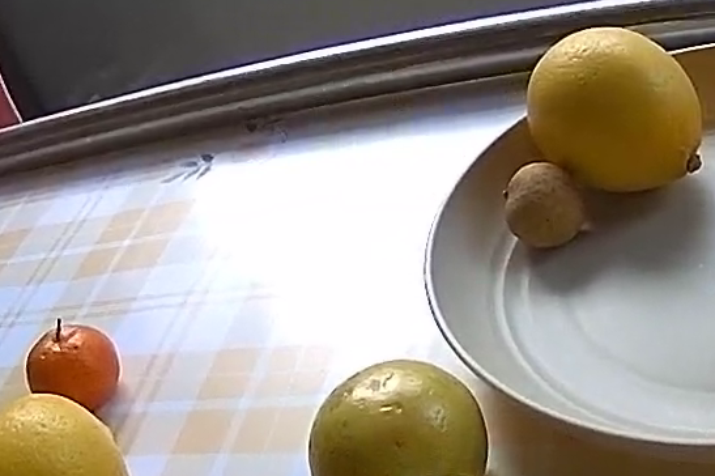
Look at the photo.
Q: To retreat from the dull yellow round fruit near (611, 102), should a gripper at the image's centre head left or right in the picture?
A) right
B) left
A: B
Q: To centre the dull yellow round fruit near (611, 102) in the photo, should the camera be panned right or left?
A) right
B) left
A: A
